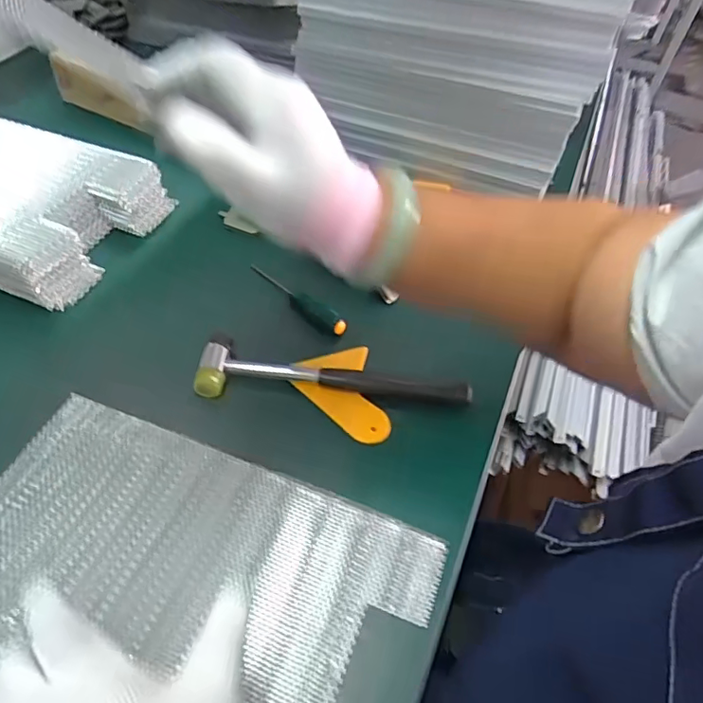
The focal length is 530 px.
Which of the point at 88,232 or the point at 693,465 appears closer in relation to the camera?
the point at 693,465

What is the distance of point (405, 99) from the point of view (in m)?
0.64

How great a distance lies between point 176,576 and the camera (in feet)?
1.15

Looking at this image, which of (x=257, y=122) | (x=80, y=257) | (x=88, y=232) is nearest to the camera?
(x=257, y=122)

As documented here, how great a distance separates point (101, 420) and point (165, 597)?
6.34 inches

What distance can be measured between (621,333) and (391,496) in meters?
0.23

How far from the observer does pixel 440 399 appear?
46.3 centimetres

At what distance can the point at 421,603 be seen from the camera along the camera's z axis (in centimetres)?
36.0

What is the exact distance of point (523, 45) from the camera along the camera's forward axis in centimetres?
56.7

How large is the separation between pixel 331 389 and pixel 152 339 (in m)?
0.20

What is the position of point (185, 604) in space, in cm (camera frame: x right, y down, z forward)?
(-11.0, 16.8, 33.7)

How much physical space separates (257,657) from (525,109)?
1.946 feet

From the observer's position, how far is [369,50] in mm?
609

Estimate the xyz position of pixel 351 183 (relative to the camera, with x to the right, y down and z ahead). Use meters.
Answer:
(-0.001, -0.095, 0.311)

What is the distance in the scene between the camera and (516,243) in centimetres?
33.6

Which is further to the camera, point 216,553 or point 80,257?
point 80,257

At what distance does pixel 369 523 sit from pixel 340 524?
0.02m

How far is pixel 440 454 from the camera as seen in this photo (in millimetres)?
458

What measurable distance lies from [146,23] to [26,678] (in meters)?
1.01

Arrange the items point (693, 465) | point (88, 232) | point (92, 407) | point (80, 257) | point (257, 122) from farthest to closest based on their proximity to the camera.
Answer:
point (88, 232) → point (80, 257) → point (92, 407) → point (257, 122) → point (693, 465)

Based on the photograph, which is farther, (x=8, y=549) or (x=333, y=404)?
(x=333, y=404)

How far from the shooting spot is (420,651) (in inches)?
13.45

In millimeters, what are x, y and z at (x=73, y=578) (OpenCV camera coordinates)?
(-186, 152, 337)
